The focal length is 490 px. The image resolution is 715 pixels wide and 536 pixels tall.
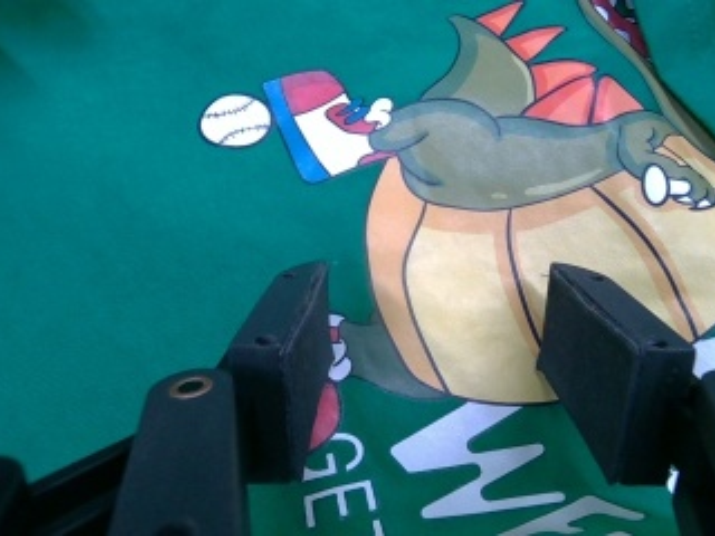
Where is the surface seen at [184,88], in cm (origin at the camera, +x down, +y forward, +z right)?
(-4.9, 13.6, -4.7)

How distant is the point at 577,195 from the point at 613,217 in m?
0.01

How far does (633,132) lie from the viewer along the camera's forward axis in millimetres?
122

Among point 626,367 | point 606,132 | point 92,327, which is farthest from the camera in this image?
point 606,132

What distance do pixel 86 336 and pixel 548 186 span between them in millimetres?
109

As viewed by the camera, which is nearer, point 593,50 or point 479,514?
point 479,514

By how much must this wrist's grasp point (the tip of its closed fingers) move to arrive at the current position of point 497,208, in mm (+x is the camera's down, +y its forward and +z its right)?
(-21, 2, 16)

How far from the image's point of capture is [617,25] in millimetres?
135

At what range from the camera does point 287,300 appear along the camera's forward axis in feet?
0.26

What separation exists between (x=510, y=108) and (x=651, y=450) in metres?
0.09

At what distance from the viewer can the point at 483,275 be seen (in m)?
0.10

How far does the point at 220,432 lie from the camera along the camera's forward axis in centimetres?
5.7

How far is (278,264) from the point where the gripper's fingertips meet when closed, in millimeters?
35

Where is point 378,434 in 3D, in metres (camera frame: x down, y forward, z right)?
(0.031, 0.089, 0.004)

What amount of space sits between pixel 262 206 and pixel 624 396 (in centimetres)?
9.1

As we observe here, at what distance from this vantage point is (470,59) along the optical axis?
0.13 m

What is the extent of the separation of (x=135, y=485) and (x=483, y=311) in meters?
0.07

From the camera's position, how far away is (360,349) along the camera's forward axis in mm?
94

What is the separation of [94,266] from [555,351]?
10.4cm

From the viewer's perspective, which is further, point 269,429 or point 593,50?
point 593,50

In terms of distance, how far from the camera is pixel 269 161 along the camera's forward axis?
0.418 ft

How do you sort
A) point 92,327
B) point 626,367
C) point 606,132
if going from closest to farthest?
point 626,367
point 92,327
point 606,132

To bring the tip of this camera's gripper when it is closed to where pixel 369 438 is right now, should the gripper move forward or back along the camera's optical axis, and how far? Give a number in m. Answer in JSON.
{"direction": "back", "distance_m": 0.023}

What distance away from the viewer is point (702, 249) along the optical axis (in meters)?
0.11

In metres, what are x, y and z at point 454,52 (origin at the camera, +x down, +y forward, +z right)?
(-0.061, 0.135, 0.028)

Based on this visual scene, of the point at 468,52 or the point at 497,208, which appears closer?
the point at 497,208

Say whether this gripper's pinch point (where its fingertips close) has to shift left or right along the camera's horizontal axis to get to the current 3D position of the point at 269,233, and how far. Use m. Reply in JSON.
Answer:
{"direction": "left", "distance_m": 0.038}
